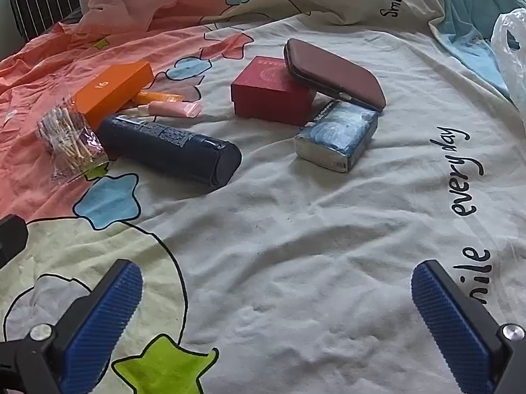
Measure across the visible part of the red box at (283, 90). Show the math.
True span ~ 7.3 cm
Opposite edges: (232, 82), (314, 95)
Span in pixels = sqrt((314 - 232)**2 + (95 - 82)**2) = 83 px
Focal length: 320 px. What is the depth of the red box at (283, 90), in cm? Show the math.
Distance from the camera = focal length * true span / span in pixels = 320 * 7.3 / 83 = 28.1 cm
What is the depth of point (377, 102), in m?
0.290
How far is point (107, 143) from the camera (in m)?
0.254
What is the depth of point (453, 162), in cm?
23.4
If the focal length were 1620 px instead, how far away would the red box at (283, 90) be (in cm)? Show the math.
Distance from the camera = focal length * true span / span in pixels = 1620 * 7.3 / 83 = 142.5 cm
